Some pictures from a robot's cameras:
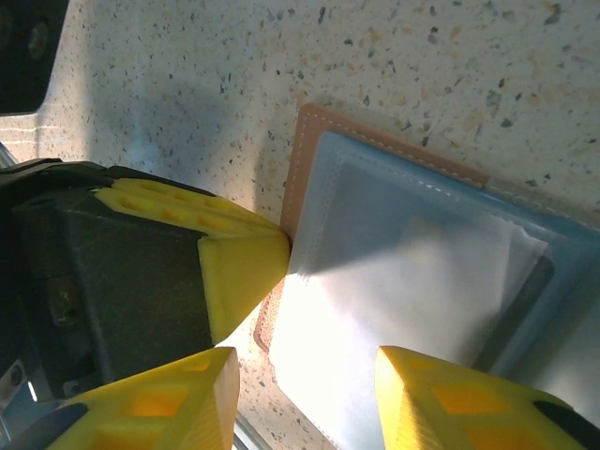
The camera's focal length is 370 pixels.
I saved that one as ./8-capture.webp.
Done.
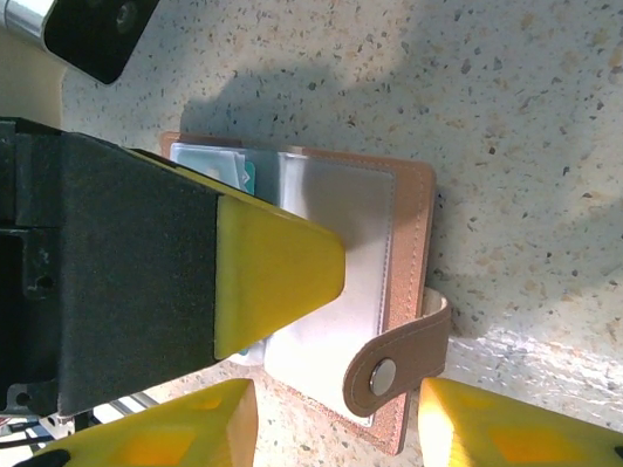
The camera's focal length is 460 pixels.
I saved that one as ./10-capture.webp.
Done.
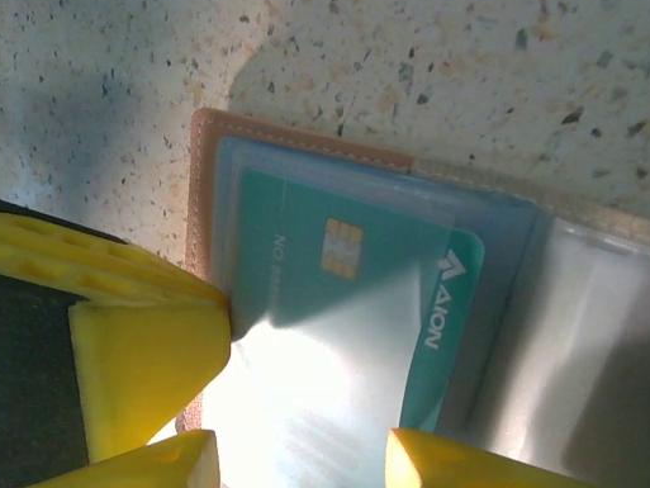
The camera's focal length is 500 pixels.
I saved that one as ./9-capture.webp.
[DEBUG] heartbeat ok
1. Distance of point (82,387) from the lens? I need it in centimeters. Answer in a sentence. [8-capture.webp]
Point (82,387) sits 10.8 cm from the camera.
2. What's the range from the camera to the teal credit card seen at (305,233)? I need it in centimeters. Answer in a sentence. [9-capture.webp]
The distance from the camera to the teal credit card seen at (305,233) is 10.1 cm.
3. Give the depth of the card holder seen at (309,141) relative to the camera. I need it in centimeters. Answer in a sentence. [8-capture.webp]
The distance from the camera to the card holder seen at (309,141) is 12.0 cm.
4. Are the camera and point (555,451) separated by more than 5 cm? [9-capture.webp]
Yes
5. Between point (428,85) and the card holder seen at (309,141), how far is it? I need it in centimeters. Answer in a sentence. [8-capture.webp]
Measured in 3D, the distance from the card holder seen at (309,141) to point (428,85) is 4.2 cm.
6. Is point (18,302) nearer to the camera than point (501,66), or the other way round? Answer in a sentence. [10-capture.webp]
Between point (501,66) and point (18,302), the one closer to the camera is point (18,302).
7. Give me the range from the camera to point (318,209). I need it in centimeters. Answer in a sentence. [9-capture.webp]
From the lens, point (318,209) is about 9.8 cm away.
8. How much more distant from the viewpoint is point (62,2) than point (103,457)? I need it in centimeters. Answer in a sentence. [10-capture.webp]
Point (62,2) is farther from the camera than point (103,457) by 5.1 cm.
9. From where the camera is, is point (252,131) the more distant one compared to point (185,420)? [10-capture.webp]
Yes
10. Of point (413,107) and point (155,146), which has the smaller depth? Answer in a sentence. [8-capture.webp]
Of the two, point (413,107) and point (155,146), the one nearest the camera is point (413,107).
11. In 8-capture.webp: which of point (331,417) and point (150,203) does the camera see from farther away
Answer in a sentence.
Looking at point (331,417) and point (150,203), the one further back is point (331,417).
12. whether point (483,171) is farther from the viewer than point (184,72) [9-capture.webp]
No
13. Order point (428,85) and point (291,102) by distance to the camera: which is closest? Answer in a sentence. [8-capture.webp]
Looking at point (428,85) and point (291,102), what sits nearer the lens is point (428,85).
